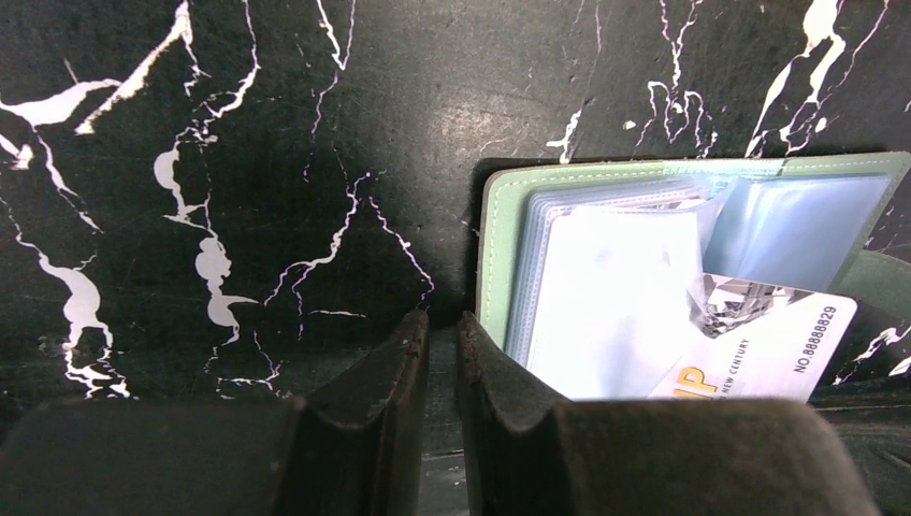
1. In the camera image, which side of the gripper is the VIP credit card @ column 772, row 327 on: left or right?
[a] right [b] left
a
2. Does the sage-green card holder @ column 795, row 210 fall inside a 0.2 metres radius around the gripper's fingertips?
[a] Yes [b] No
a
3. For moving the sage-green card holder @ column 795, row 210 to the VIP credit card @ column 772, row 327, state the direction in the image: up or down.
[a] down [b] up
a
